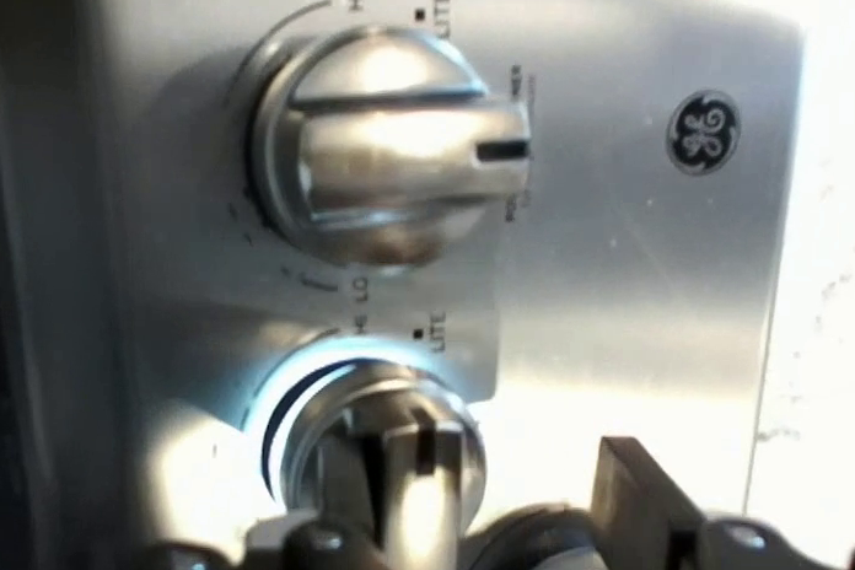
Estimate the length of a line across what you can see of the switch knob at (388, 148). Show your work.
Physical size ≈ 3.9 cm
Endpoints: (382, 265), (396, 29)
Size in the image = √((396 − 382)² + (265 − 29)²) = 236 px
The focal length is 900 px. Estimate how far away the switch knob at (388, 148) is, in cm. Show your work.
Depth = focal length × physical size / size in the image = 900 × 3.9 / 236 = 14.9 cm
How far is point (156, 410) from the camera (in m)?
0.187
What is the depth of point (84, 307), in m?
0.191
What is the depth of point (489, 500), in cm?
20.6
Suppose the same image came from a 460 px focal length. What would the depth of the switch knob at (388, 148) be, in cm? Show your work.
Depth = focal length × physical size / size in the image = 460 × 3.9 / 236 = 7.6 cm
